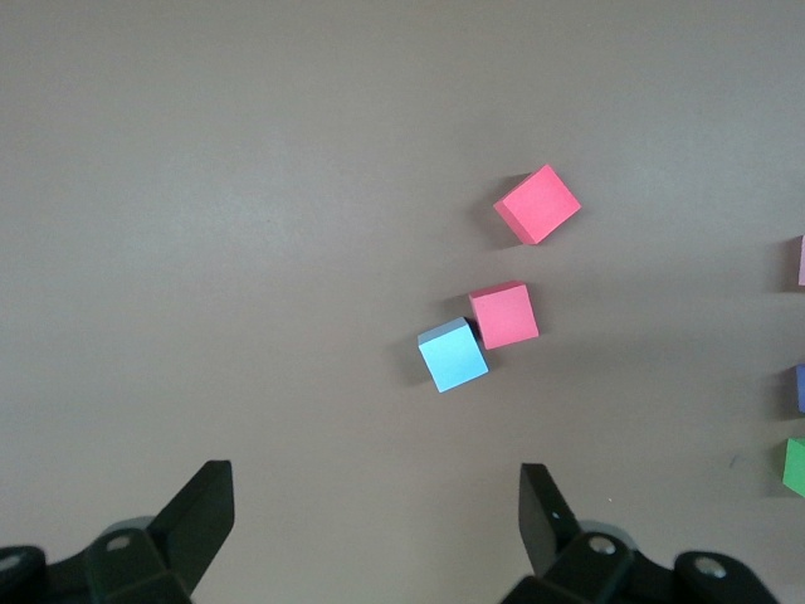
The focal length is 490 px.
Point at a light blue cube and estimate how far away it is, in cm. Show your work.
Location: (448, 346)
Edges: (426, 365), (477, 343)
Apparent size = sqrt((477 - 426)^2 + (365 - 343)^2) = 56 px
Real size: about 6.1 cm
Distance from the camera = focal length * real size / apparent size = 490 * 6.1 / 56 = 53.4 cm
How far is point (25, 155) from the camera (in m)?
0.576
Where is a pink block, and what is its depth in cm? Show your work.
Location: (541, 201)
Edges: (510, 228), (564, 184)
Apparent size = sqrt((564 - 510)^2 + (228 - 184)^2) = 70 px
Real size: about 7.2 cm
Distance from the camera = focal length * real size / apparent size = 490 * 7.2 / 70 = 50.4 cm
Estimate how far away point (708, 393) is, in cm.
60.4
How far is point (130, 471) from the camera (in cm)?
62.5
